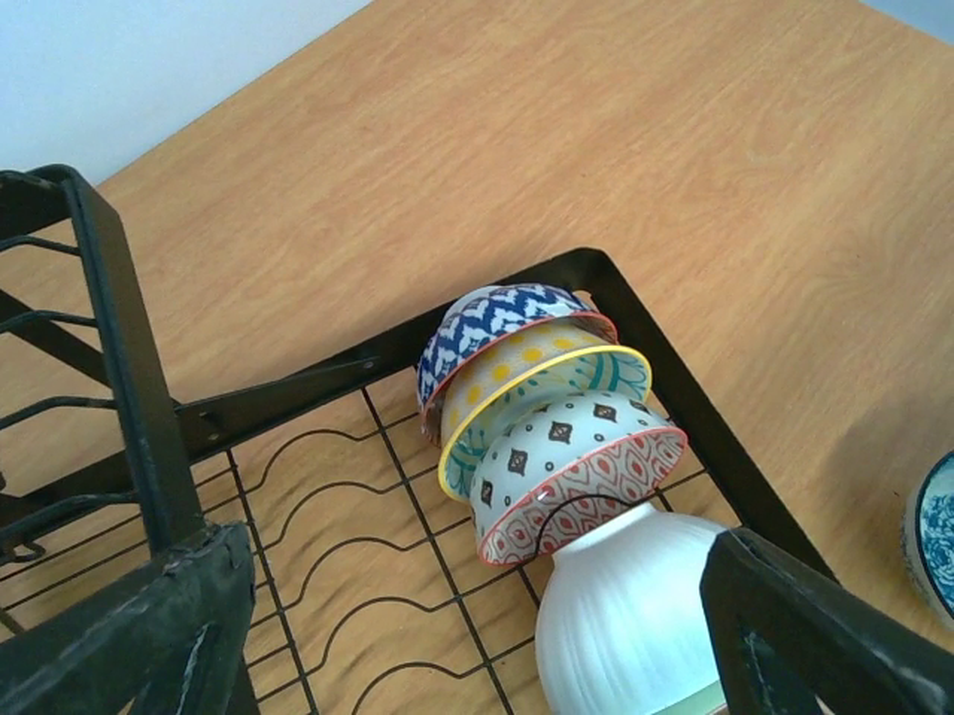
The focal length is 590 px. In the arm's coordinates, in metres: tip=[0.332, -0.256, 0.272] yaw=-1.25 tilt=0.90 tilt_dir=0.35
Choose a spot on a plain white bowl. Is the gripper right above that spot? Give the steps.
Plain white bowl: at (623, 647)
Spot straight below the gripper: (490, 613)
Gap right in the image ≈ 0.051 m
Gap up in the image ≈ -0.015 m
Image right, in the arm's axes = (cos(yaw), sin(yaw)) = (cos(-1.25), sin(-1.25)) = (0.315, -0.949)
Image up, in the arm's axes = (-sin(yaw), cos(yaw)) = (0.949, 0.315)
Move = gap right × image right + gap up × image up = 0.051 × (0.315, -0.949) + (-0.015) × (0.949, 0.315) = (0.002, -0.053) m
Goal = tip + move = (0.332, -0.256) + (0.002, -0.053) = (0.334, -0.309) m
Length of the move = √(0.002² + (-0.053)²) = 0.053 m
Lined up (within 0.02 m)? 0.053 ≥ 0.02, so no
